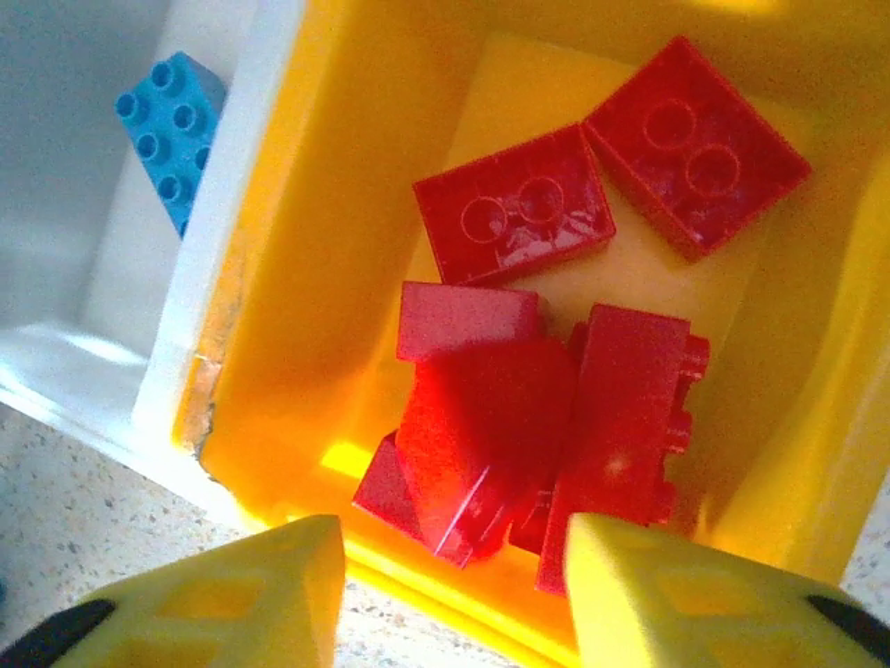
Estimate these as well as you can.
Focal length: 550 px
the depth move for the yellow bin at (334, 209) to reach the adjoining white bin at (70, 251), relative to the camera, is farther
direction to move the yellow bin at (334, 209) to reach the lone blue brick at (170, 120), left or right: left
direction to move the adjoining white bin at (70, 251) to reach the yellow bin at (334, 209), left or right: right
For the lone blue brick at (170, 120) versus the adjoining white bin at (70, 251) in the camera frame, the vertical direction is up.
